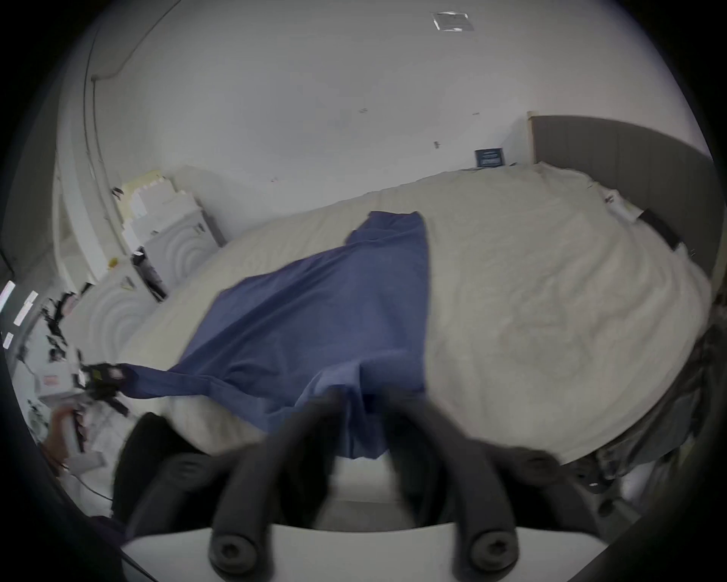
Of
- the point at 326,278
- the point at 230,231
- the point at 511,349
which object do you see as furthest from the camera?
the point at 230,231

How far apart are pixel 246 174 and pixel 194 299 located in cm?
97.9

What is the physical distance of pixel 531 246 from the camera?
1.105 feet

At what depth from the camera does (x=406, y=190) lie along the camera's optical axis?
2.930 feet

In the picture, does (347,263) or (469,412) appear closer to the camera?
(469,412)

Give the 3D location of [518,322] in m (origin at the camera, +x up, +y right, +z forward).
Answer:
(-0.041, 0.205, 0.236)

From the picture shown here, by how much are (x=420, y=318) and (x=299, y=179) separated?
1.232 m

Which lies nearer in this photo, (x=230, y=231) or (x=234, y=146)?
(x=234, y=146)

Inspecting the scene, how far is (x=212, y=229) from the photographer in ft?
4.662

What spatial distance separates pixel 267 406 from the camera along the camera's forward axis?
0.771ft

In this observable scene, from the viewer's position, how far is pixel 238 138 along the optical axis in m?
1.002

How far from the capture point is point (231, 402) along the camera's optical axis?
24.8 cm

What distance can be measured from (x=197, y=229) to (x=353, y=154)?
114.8 cm

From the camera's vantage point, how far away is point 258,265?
2.166 feet

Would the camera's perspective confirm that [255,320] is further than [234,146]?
No

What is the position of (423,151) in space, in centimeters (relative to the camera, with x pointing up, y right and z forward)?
(78.0, 33.3, 100.9)

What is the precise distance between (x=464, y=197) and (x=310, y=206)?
96.6cm

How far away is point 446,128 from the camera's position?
2.978ft

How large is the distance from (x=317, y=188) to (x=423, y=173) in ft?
2.096

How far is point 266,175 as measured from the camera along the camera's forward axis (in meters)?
1.162

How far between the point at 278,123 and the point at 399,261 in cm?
122.5

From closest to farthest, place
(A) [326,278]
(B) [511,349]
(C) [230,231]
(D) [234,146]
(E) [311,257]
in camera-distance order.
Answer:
(B) [511,349] → (A) [326,278] → (E) [311,257] → (D) [234,146] → (C) [230,231]

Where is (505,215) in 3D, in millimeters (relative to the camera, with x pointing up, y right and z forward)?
(197, 365, 455)
